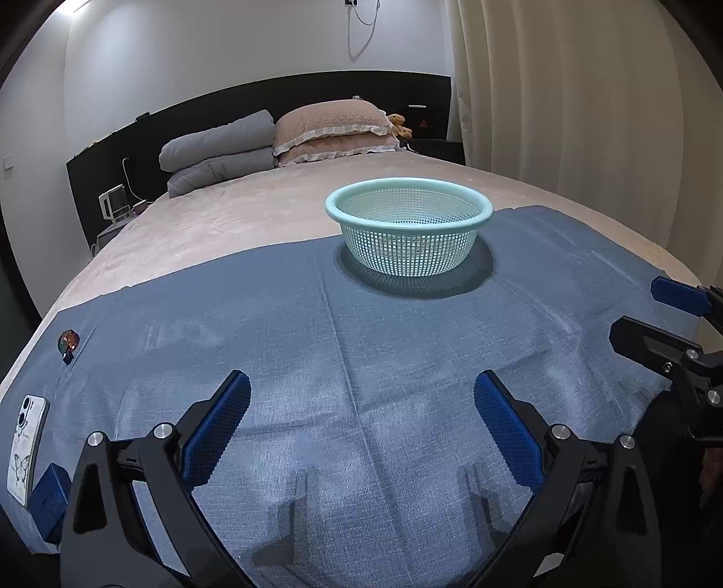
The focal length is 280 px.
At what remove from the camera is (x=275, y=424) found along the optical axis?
0.553 feet

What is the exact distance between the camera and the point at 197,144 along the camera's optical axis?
1.053 meters

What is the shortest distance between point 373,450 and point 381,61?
7.107 feet

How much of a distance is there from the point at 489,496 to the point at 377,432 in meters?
0.084

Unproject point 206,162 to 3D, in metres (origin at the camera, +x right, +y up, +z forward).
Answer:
(-0.768, 0.661, 1.118)

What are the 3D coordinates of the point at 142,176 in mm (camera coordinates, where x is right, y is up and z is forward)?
(-1447, 787, 1286)

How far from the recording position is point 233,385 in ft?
0.307

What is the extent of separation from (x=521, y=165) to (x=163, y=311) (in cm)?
163.1

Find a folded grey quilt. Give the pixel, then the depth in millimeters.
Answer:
(217, 149), 1110 millimeters

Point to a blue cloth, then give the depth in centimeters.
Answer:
(344, 362), 21.3 centimeters

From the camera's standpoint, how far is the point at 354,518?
11.9cm

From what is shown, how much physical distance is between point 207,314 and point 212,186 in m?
1.117

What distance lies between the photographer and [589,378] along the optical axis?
0.552 feet

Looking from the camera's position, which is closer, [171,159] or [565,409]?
[565,409]

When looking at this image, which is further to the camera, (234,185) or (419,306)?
(234,185)

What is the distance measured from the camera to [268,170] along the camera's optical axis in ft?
4.098

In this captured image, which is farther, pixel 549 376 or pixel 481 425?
pixel 549 376

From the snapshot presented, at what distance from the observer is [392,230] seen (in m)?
0.258

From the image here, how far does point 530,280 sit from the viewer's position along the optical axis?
284mm

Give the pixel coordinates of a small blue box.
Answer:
(50, 498)

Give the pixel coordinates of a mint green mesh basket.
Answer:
(409,213)

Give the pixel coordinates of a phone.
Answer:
[25, 448]
